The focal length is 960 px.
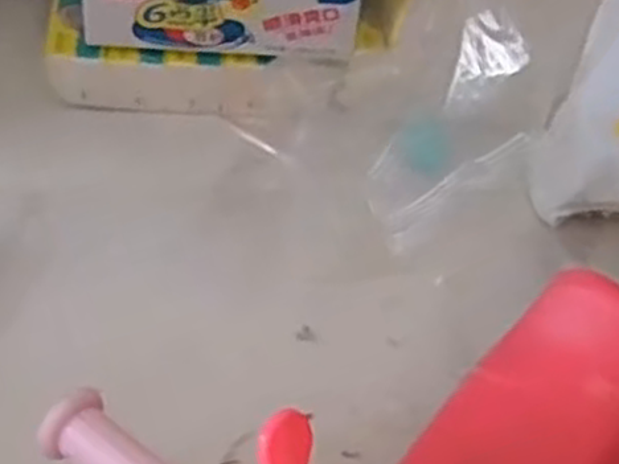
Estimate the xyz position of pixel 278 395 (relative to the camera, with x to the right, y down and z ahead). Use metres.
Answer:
(-0.031, 0.155, 0.900)

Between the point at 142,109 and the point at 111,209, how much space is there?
14.9 cm

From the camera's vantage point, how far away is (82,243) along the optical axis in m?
0.996

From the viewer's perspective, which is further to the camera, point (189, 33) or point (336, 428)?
point (189, 33)

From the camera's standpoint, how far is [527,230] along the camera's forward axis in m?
1.089

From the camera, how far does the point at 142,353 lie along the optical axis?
0.927 m

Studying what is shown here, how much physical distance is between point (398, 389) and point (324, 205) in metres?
0.231

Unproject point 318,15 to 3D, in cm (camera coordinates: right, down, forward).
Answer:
(0.7, -22.8, 102.3)

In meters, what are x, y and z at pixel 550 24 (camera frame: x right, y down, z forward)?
(0.241, -0.208, 0.987)

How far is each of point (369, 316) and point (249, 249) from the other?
0.515 ft

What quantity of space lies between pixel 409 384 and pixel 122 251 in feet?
1.076

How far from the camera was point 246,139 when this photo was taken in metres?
1.110

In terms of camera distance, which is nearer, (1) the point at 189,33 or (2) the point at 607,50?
(2) the point at 607,50

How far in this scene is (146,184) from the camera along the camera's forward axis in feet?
3.471

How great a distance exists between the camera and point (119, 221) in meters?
1.023

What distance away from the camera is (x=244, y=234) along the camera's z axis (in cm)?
104.6

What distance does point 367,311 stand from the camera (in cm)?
97.9

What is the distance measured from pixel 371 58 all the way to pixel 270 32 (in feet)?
0.438

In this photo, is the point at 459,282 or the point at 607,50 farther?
the point at 459,282

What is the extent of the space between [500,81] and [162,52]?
0.375 metres

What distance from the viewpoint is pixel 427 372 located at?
3.109 ft
